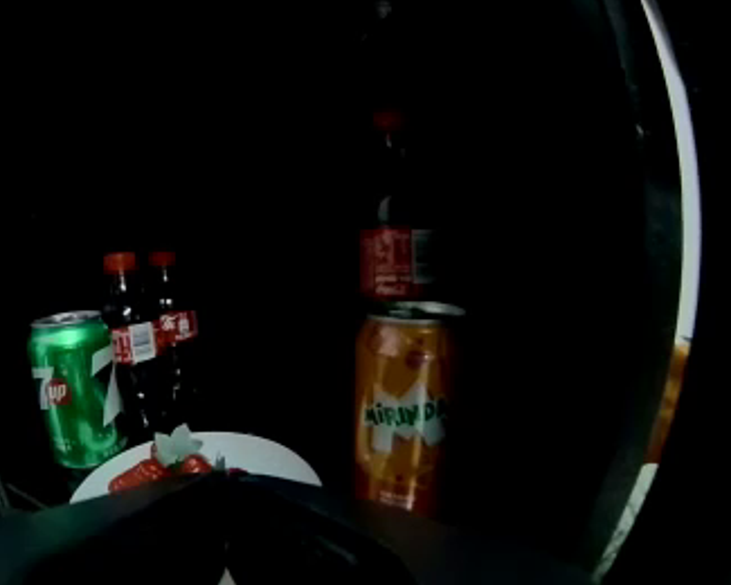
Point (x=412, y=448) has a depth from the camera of 16.4 cm.
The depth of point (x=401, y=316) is 17.3 cm.
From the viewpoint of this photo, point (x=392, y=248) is 22.1 cm away.
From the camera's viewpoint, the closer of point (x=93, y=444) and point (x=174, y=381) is point (x=93, y=444).
